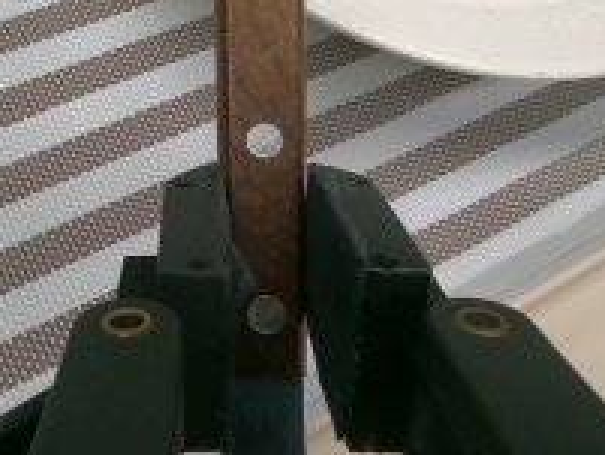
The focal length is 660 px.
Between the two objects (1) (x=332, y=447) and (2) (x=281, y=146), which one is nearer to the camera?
(2) (x=281, y=146)

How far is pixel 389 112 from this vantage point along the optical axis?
0.688ft

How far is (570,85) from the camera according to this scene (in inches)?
9.16

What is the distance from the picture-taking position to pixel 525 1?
0.703ft

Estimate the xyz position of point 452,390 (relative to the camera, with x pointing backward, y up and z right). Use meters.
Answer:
(-0.070, -0.017, 0.015)

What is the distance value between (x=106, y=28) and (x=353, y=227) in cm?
14.1

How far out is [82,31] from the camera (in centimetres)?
19.1

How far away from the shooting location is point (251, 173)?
98 millimetres

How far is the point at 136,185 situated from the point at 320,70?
0.070 metres

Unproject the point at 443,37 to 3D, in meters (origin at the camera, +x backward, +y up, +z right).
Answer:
(-0.183, 0.051, 0.037)

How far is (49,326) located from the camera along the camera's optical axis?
0.160 meters

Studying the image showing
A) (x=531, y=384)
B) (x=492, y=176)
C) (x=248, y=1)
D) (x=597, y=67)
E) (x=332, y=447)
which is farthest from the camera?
(x=492, y=176)

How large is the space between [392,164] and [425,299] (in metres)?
0.127

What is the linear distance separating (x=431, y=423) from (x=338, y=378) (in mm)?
14

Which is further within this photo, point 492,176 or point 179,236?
point 492,176

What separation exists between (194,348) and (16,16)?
0.507 feet

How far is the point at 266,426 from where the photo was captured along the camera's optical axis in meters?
0.096

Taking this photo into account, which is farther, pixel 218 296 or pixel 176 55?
pixel 176 55

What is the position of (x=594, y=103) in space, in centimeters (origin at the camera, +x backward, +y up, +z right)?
(-23.2, 4.1, 9.5)

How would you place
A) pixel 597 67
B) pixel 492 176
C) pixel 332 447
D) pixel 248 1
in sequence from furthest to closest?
pixel 492 176
pixel 597 67
pixel 332 447
pixel 248 1

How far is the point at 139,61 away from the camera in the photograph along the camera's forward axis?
0.633ft

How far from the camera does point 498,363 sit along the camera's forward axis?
7.1cm

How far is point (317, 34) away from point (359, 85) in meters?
0.022
